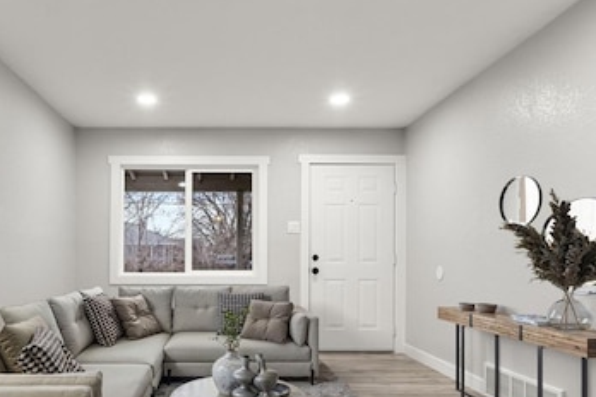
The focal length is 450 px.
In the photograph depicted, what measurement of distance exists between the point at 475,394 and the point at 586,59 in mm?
2426

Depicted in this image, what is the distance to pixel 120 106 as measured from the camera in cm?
424

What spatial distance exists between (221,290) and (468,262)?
2.23 m

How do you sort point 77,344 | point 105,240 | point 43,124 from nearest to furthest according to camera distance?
1. point 77,344
2. point 43,124
3. point 105,240

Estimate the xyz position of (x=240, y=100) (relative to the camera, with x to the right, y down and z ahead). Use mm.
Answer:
(-568, -880, 4254)

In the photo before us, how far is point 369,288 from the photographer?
17.0 feet

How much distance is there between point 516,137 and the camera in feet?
11.7

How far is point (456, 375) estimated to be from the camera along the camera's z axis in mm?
3833

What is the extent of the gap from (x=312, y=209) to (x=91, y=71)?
107 inches

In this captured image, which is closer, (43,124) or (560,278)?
(560,278)

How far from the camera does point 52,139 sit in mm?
4091

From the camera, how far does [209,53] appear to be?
3295 millimetres

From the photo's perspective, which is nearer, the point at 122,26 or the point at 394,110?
the point at 122,26

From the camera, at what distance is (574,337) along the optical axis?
2454 millimetres

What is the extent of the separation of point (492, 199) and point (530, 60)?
976 mm

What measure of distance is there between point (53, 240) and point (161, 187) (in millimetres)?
1405

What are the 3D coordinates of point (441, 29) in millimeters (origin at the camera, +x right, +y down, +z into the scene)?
(864, -1041, 3226)

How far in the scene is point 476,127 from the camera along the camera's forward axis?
160 inches

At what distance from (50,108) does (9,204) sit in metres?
1.33

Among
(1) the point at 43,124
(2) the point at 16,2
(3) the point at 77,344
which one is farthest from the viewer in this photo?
(1) the point at 43,124

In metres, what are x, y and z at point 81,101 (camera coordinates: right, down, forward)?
(-2.03, -0.89, 4.04)

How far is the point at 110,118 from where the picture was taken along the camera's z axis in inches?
180
